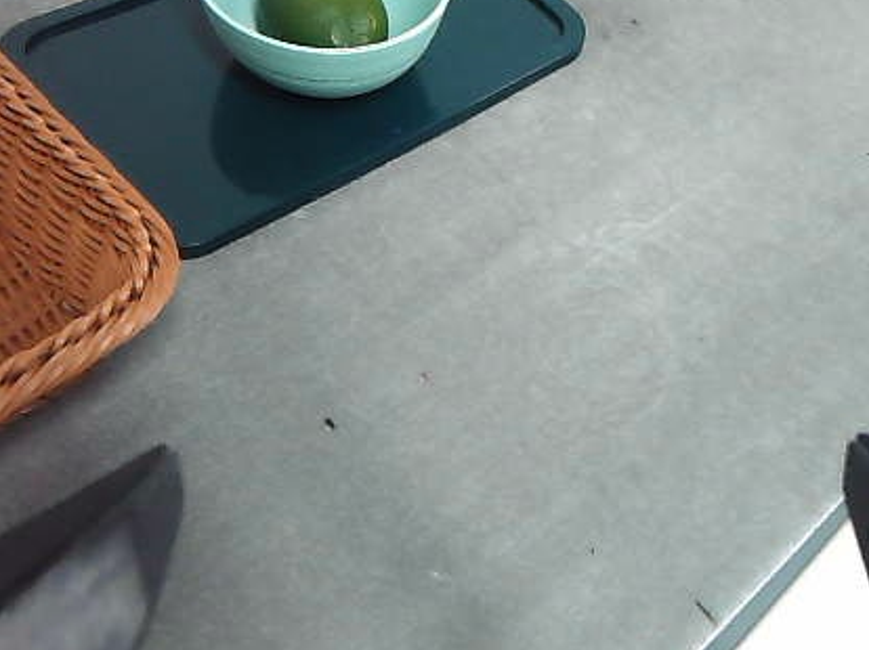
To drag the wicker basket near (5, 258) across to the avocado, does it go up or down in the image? up
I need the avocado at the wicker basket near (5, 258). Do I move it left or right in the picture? left
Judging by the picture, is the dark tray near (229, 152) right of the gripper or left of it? left
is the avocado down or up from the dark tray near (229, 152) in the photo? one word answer up
